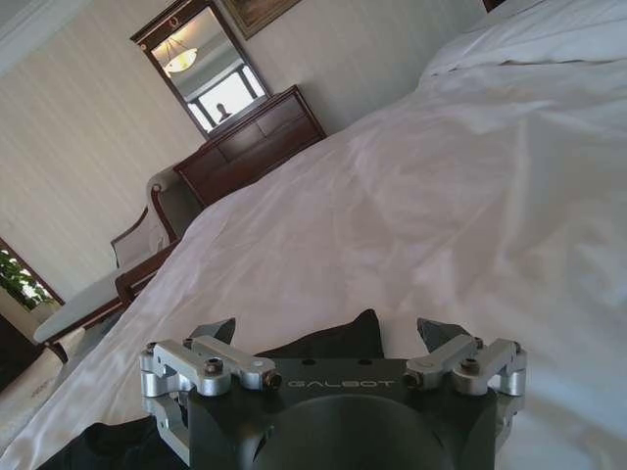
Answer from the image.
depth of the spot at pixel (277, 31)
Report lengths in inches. about 121.3 inches
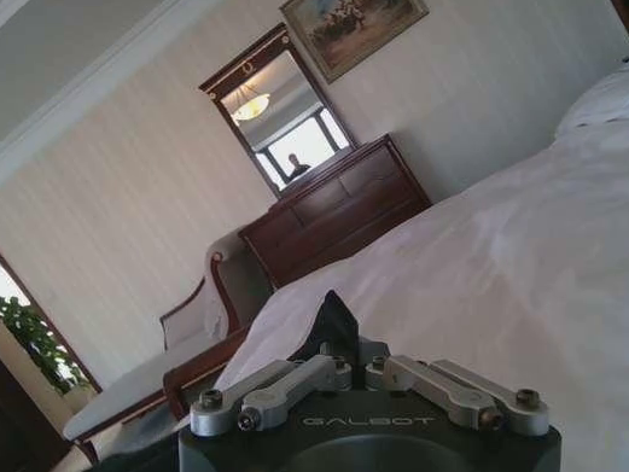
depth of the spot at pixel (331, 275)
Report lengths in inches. about 50.6 inches
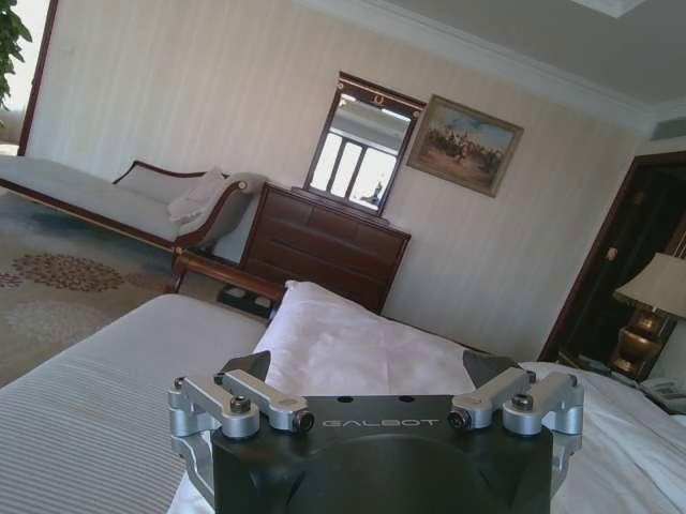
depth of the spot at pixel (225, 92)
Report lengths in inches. about 136.2 inches
